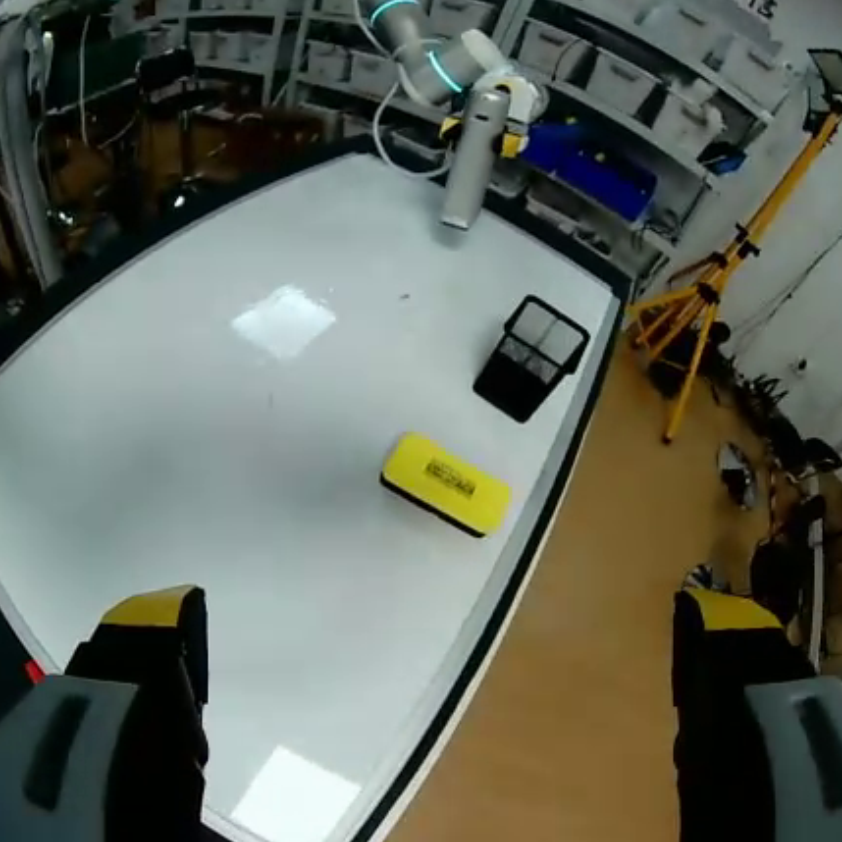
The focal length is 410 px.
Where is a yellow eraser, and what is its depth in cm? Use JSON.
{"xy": [444, 485], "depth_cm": 35.1}
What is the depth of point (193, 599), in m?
0.079
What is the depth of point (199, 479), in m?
0.311
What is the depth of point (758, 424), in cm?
206.9
